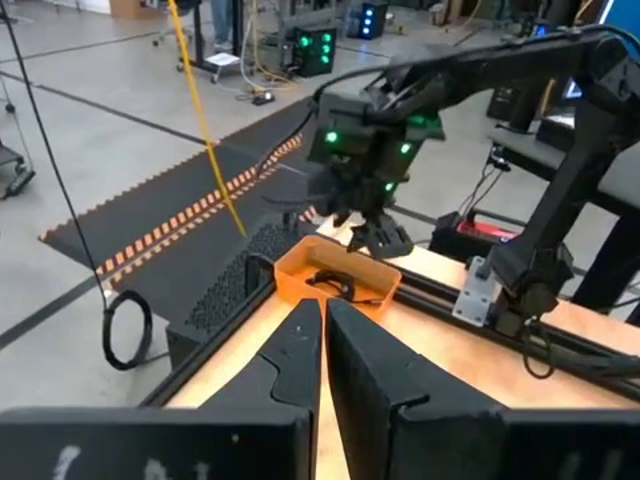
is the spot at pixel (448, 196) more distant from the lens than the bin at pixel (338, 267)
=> yes
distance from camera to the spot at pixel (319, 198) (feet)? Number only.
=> 1.7
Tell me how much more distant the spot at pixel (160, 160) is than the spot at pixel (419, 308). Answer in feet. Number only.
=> 6.7
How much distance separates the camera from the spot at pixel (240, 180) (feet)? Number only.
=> 8.9
